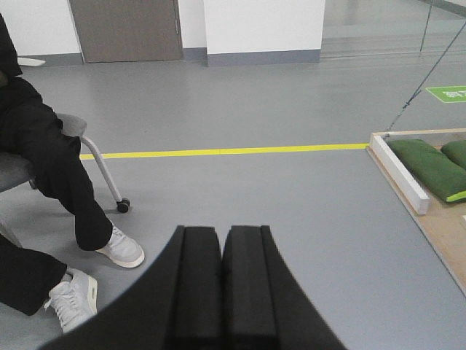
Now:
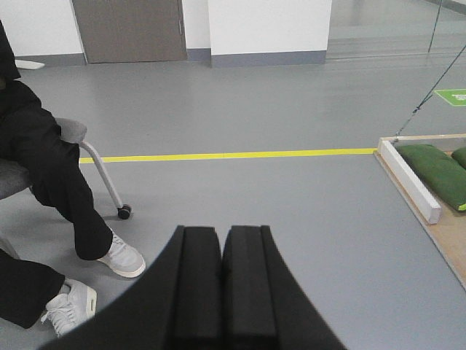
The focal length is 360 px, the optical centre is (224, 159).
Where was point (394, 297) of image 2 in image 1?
[383, 283]
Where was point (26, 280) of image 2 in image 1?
[30, 267]
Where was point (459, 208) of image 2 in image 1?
[447, 199]
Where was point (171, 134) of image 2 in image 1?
[168, 131]
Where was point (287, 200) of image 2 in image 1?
[282, 193]
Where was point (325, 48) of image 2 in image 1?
[319, 47]
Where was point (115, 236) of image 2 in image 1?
[115, 228]
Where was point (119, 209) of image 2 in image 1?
[119, 203]
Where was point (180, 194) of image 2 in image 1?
[177, 188]
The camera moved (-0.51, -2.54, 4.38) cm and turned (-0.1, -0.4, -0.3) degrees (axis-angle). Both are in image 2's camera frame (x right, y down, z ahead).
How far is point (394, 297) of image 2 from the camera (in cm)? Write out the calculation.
In image 1: (383, 283)
Lens distortion: small
Without the rotation = (383, 283) rotated by (0.1, 0.4, 0.3) degrees = (385, 284)
Shift in y = 284 − 297 = -13 px
Pixels from centre = 284 − 159 = 125 px
Depth = (focal length × move down − pixels from centre × move ahead) / shift = (360 × (-2.54) − 125 × 4.38) / (-13) = (-914.4 − 547.5) / (-13) = -1461.9 / (-13) = 112.5 cm
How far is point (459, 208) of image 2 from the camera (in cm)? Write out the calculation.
In image 1: (447, 199)
Lens distortion: small
Without the rotation = (447, 199) rotated by (0.1, 0.4, 0.3) degrees = (450, 200)
Shift in x = 450 − 459 = -9 px, too small to triangulate
Depth ≈ 136.8 cm
